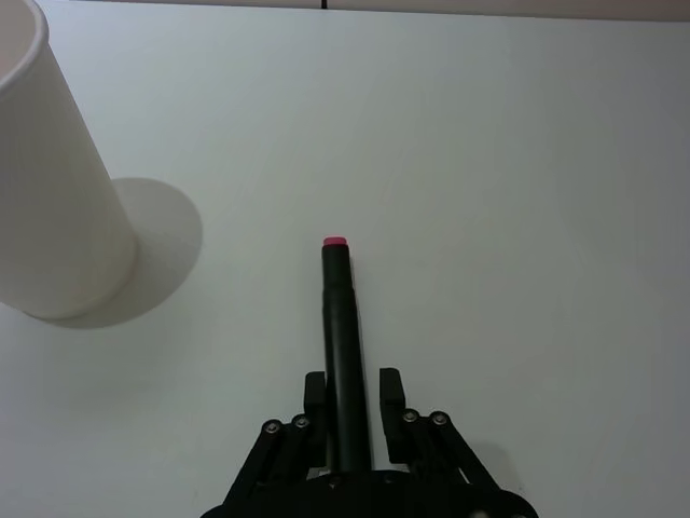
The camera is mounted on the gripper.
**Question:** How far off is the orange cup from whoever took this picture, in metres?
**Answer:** Not found.

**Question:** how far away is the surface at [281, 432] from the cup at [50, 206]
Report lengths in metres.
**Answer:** 0.111 meters.

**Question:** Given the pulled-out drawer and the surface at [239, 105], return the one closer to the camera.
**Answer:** Not in the image.

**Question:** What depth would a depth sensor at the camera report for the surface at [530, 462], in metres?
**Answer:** 0.182 meters.

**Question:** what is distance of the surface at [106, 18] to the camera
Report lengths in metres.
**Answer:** 0.330 meters.

